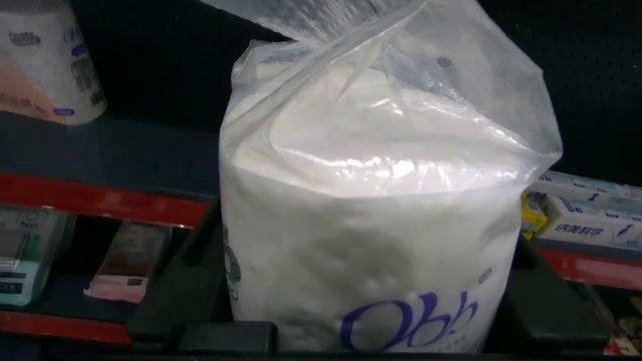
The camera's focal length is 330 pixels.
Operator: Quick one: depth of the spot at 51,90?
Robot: 17.0 in
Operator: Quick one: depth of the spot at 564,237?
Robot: 17.9 in
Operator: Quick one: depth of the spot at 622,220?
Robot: 17.5 in
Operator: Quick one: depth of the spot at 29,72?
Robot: 16.3 in
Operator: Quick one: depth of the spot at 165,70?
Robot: 19.2 in
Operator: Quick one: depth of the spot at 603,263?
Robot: 18.3 in
